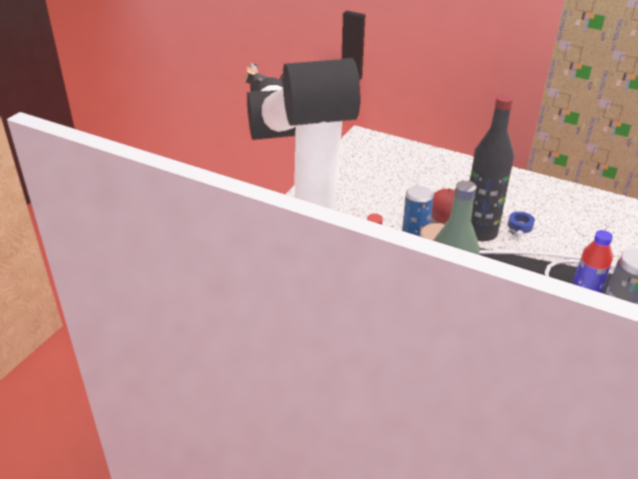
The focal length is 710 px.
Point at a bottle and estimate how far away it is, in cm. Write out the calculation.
Position in the image: (595, 262)
Opposite edges: (581, 254), (610, 264)
Apparent span = √((610 − 581)² + (264 − 254)²) = 31 px
True span ≈ 5.1 cm
Distance = focal length × true span / apparent span = 710 × 5.1 / 31 = 116.8 cm
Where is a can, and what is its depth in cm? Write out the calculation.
Position in the image: (417, 210)
Opposite edges: (404, 209), (431, 212)
Apparent span = √((431 − 404)² + (212 − 209)²) = 27 px
True span ≈ 5.1 cm
Distance = focal length × true span / apparent span = 710 × 5.1 / 27 = 134.1 cm
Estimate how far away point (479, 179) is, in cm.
136.1
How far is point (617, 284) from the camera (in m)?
1.230
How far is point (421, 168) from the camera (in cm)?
165.9
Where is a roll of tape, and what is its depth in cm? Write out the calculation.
Position in the image: (521, 218)
Opposite edges: (509, 219), (533, 224)
Apparent span = √((533 − 509)² + (224 − 219)²) = 25 px
True span ≈ 5.0 cm
Distance = focal length × true span / apparent span = 710 × 5.0 / 25 = 142.0 cm
